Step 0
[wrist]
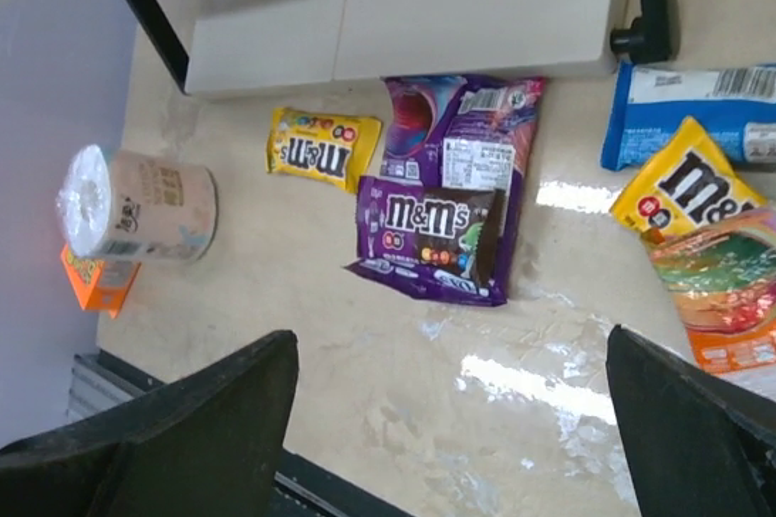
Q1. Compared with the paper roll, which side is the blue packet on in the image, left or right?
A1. Right.

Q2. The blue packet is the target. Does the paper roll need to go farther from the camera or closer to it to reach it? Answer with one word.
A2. Closer.

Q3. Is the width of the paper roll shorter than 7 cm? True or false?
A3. False.

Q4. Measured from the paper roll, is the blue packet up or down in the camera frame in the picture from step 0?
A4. Up.

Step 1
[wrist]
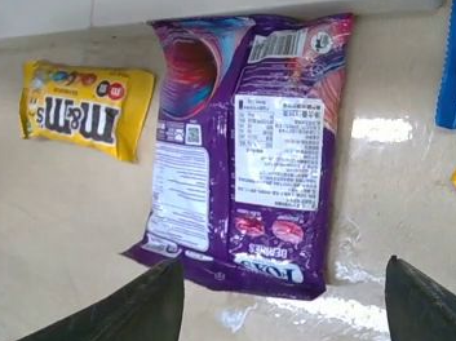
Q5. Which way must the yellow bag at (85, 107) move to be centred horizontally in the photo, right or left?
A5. Right.

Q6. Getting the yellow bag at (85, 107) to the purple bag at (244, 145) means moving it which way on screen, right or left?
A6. Right.

